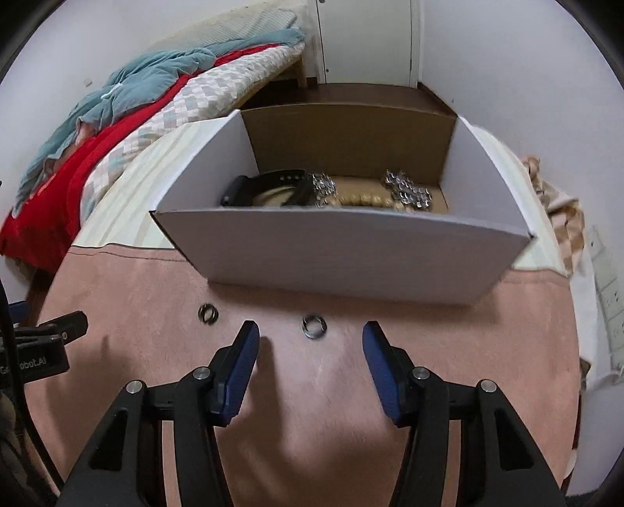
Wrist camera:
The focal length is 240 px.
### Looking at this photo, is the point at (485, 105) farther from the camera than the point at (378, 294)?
yes

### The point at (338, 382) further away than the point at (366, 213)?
yes

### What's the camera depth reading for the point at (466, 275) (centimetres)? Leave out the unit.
10.1

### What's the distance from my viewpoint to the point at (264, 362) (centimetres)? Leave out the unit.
12.2

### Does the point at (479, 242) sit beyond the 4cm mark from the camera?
yes

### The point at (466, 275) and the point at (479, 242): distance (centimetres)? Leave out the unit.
2.6

